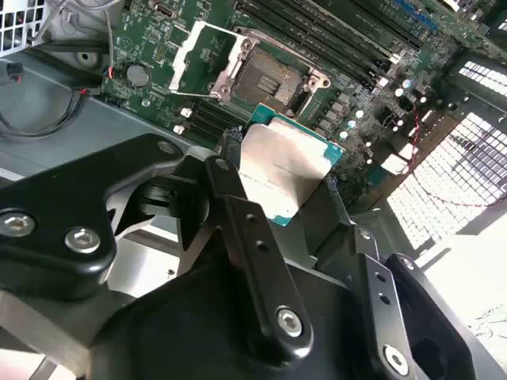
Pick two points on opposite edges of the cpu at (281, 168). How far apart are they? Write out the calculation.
True size ≈ 4.3 cm
Endpoints: (243, 140), (312, 192)
Size in the image = √((312 - 243)² + (192 - 140)²) = 86 px
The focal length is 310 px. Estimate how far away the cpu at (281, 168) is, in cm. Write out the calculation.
Distance = focal length × true size / size in the image = 310 × 4.3 / 86 = 15.5 cm
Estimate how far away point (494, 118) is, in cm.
25.1
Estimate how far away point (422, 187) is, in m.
0.293
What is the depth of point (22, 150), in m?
0.217
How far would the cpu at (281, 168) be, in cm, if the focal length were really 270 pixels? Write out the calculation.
Distance = focal length × true size / size in the image = 270 × 4.3 / 86 = 13.5 cm
